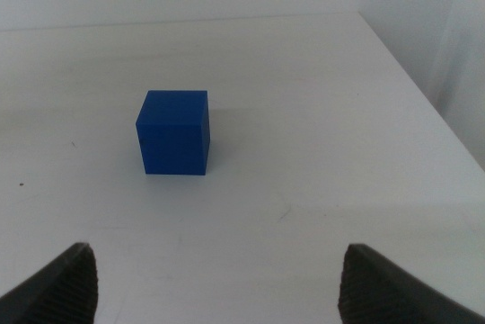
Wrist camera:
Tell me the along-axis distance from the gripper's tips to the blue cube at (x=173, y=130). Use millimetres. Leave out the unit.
199

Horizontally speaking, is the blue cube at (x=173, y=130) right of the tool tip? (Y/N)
N.

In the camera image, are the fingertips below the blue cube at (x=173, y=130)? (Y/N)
Y.

